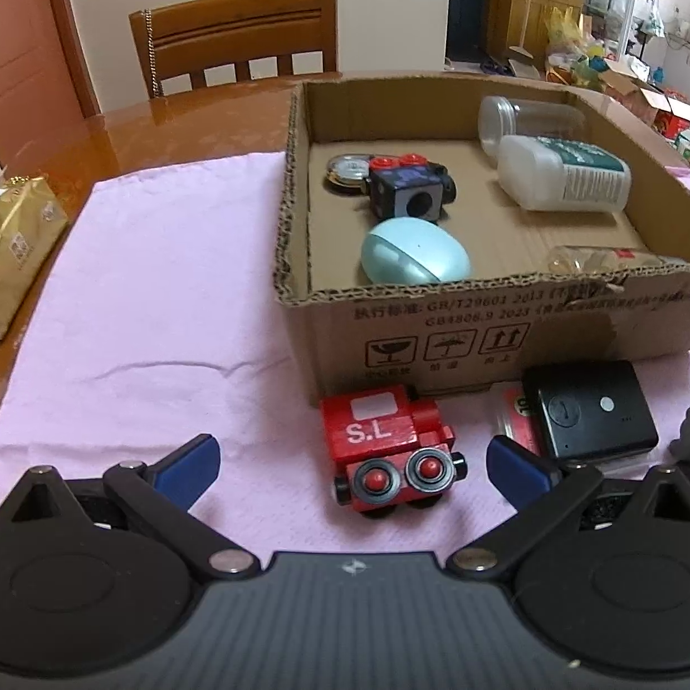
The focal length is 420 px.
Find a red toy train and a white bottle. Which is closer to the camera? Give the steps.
Red toy train: at (390, 444), depth ≈ 15.4 cm
White bottle: at (545, 173), depth ≈ 22.4 cm
Comparison: 15.4 < 22.4
Answer: red toy train
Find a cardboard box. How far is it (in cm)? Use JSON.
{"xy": [474, 334], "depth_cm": 15.7}
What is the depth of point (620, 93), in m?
2.111
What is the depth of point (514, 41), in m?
2.686
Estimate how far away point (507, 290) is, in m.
0.138
